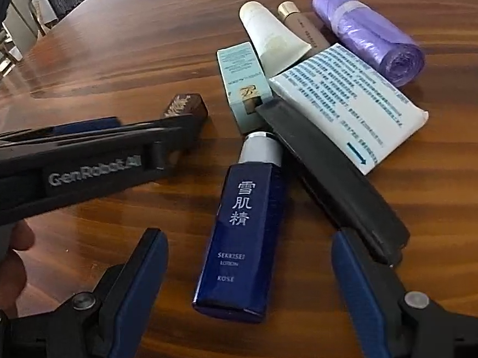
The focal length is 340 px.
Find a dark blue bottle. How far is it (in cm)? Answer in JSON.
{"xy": [232, 289], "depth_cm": 11.3}
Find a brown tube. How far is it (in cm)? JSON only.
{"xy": [290, 15], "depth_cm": 24.9}
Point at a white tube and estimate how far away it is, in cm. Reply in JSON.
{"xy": [278, 46], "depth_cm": 22.1}
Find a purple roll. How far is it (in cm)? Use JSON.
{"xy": [391, 51], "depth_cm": 16.9}
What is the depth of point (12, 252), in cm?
11.4
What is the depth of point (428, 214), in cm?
13.1
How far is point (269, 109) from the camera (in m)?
0.168
